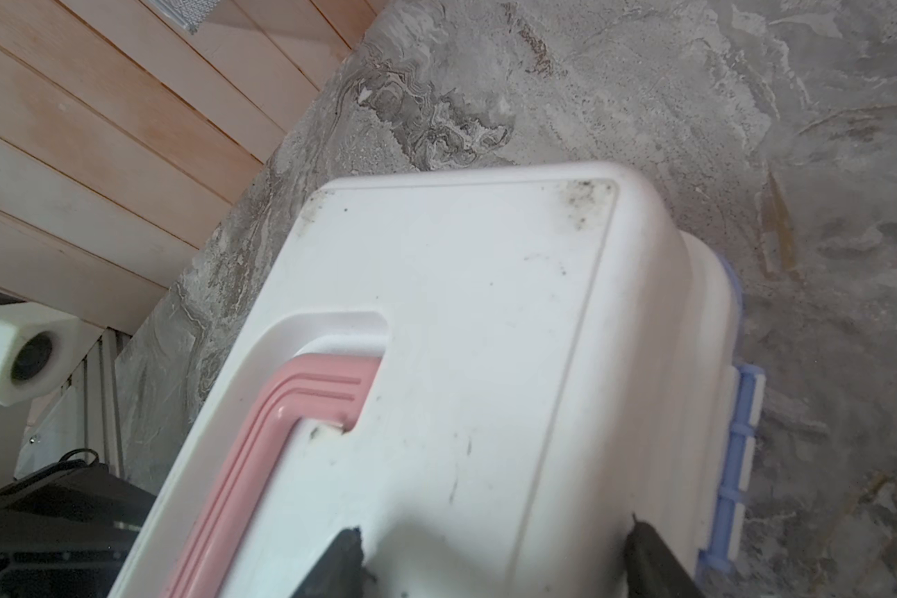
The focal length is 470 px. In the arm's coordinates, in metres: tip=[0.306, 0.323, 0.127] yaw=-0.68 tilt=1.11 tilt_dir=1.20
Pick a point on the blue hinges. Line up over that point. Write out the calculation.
Blue hinges: at (739, 451)
Going straight down, the gripper lands at: (478, 555)
Error right in the image: about 0.050 m
Error up in the image: about 0.021 m
Image right, in the arm's axes = (cos(yaw), sin(yaw)) = (cos(-0.68), sin(-0.68)) = (0.778, -0.629)
Image up, in the arm's axes = (-sin(yaw), cos(yaw)) = (0.629, 0.778)
Move = error right * image right + error up * image up = 0.050 * (0.778, -0.629) + 0.021 * (0.629, 0.778) = (0.052, -0.015) m
Target = tip + move = (0.306, 0.323) + (0.052, -0.015) = (0.358, 0.308) m
Distance to move = sqrt(0.052^2 + (-0.015)^2) = 0.054 m
Already lined up (within 0.02 m)? 0.054 >= 0.02, so no
